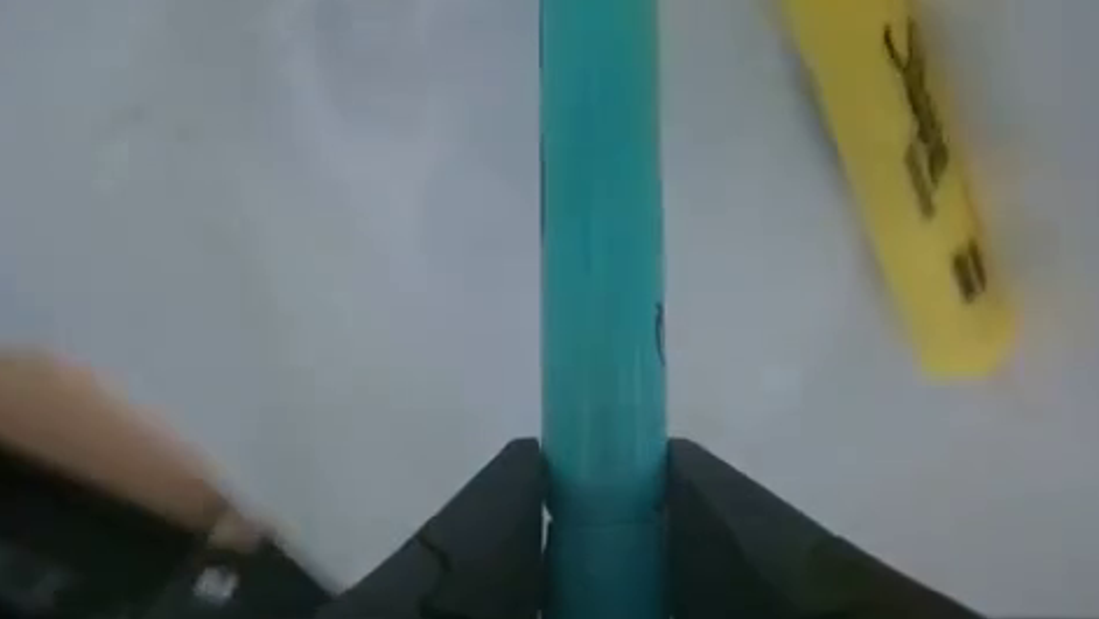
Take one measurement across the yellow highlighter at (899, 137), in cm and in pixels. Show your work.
Physical span ~ 2.1 cm
Opposite edges: (842, 155), (944, 124)
Span in pixels = sqrt((944 - 842)**2 + (155 - 124)**2) = 107 px
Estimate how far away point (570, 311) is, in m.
0.095
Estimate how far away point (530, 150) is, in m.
0.152
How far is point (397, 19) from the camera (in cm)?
13.9
